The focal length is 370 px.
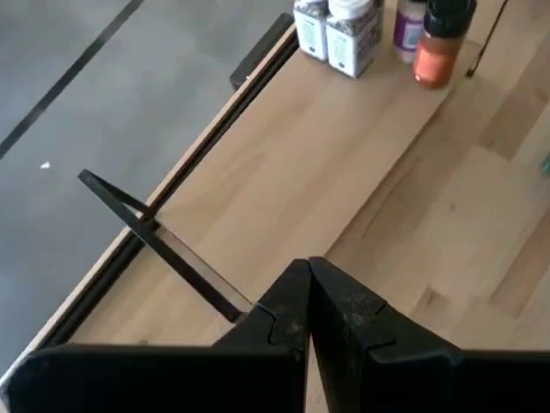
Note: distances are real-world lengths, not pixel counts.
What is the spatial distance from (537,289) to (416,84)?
0.865 ft

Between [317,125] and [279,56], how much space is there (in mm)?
146

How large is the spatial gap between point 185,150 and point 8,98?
1.059 metres

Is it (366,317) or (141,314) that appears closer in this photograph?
(366,317)

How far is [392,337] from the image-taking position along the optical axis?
6.1cm

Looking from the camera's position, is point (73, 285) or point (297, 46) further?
point (73, 285)

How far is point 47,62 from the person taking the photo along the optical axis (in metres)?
1.832

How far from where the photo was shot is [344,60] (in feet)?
1.445

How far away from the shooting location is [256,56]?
3.100ft

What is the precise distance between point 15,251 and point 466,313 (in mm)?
1704

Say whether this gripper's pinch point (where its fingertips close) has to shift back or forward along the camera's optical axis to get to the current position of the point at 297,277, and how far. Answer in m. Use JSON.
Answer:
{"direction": "back", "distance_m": 0.020}

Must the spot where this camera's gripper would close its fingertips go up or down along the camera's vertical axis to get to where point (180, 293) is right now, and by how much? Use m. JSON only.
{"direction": "down", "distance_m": 0.089}

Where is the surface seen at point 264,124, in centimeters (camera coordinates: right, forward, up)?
(-1.4, 47.2, 10.4)

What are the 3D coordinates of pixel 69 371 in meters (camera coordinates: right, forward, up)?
(-0.019, 0.034, -0.015)

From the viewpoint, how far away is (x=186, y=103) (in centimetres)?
156.6

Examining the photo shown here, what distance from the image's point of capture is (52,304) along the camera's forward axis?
1403mm

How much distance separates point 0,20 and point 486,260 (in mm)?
2614

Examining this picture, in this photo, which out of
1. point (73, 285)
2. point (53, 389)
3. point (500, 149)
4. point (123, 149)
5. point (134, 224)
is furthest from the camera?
point (123, 149)

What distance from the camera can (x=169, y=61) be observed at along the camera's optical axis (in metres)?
1.661

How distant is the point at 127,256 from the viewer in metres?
0.486

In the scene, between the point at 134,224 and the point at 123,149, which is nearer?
the point at 134,224

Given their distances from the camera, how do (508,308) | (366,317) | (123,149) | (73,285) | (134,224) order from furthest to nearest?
(123,149) > (73,285) > (508,308) > (134,224) > (366,317)

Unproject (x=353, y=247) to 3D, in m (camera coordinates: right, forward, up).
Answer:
(0.093, 0.441, -0.048)

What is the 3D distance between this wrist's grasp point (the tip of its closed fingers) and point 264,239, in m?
0.312

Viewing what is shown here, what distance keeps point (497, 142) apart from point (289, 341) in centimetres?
48.1

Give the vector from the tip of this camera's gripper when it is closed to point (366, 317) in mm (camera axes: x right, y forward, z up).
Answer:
(8, -41, 0)

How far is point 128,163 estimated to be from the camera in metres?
1.528
